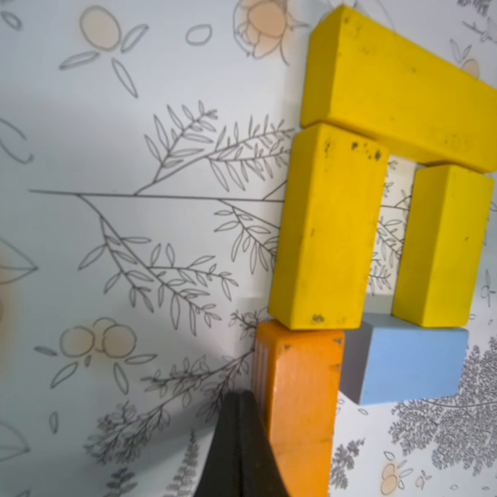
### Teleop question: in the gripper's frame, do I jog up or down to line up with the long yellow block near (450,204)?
up

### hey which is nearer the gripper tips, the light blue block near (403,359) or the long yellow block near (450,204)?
light blue block

